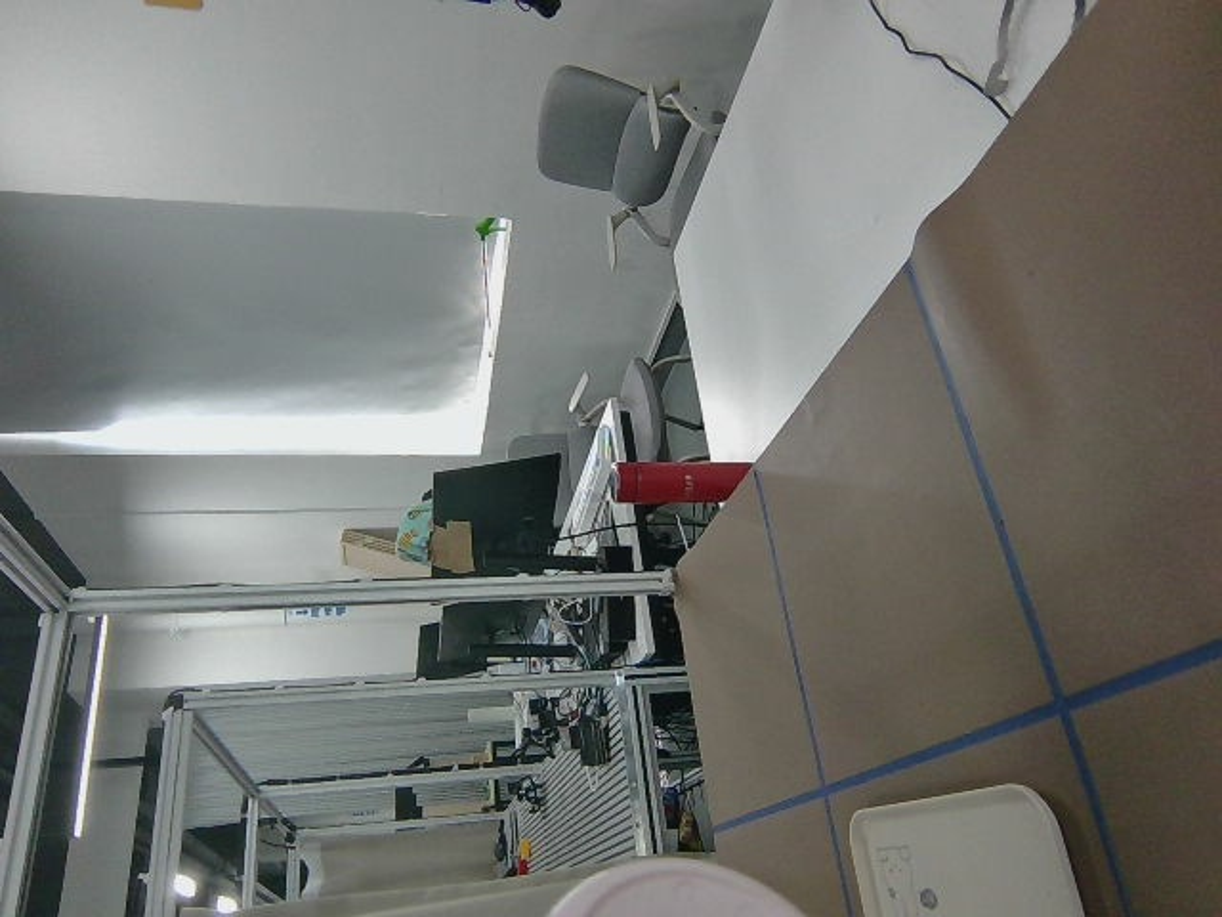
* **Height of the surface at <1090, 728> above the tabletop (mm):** 0
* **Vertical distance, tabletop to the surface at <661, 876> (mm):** 397
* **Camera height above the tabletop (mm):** 447
